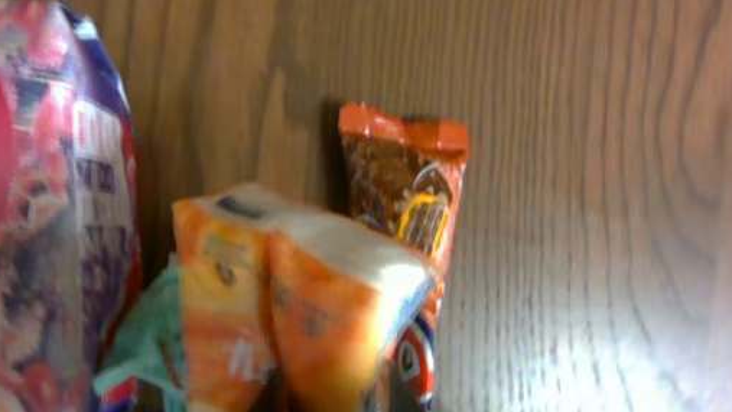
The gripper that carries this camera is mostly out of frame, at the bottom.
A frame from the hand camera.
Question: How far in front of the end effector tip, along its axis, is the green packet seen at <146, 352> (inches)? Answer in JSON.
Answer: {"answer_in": 1.7}

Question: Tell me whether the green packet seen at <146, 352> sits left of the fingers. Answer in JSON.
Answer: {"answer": true}

